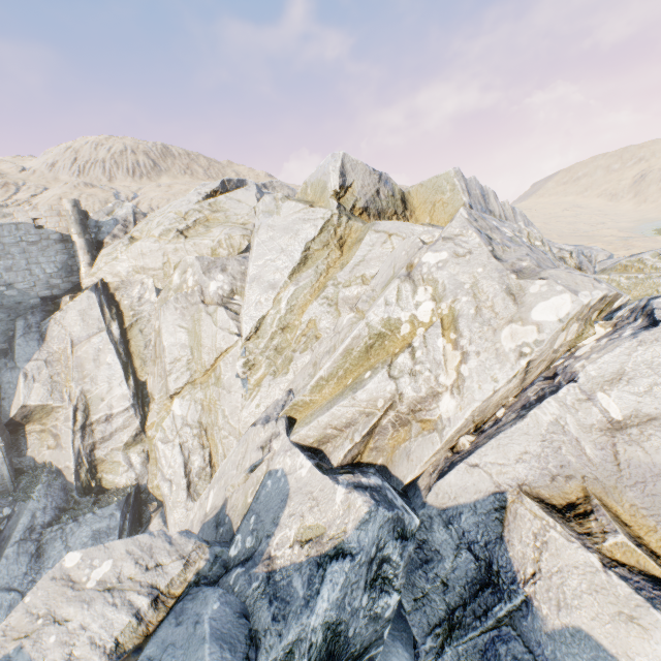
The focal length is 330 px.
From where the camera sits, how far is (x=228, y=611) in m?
5.89

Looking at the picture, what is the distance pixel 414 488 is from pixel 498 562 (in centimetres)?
203

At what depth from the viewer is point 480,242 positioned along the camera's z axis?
8508 millimetres

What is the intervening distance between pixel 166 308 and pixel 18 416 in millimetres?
11965

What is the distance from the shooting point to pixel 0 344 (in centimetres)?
2181

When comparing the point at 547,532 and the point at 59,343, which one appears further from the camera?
the point at 59,343

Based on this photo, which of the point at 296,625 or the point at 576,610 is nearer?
the point at 576,610

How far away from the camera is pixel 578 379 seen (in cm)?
568

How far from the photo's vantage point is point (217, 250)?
20922mm

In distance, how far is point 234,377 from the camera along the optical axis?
49.6 feet

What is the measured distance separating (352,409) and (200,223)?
796 inches

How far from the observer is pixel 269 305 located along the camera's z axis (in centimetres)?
1520

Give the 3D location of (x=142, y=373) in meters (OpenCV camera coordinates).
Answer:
(-11.89, 2.70, 20.84)

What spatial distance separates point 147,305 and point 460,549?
22398 mm

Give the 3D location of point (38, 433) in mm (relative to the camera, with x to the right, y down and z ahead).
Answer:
(-18277, 6437, 20703)

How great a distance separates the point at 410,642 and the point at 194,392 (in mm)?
13887

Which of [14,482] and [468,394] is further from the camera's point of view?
[14,482]

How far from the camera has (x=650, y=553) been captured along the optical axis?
171 inches

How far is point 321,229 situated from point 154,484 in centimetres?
1665

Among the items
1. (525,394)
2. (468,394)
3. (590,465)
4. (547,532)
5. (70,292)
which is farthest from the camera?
(70,292)

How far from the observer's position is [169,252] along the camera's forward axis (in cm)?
2159

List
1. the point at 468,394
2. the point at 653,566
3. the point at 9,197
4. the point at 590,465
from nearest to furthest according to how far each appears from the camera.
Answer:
the point at 653,566
the point at 590,465
the point at 468,394
the point at 9,197

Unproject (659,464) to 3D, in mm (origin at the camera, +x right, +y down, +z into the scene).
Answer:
(4685, 1905, 4707)
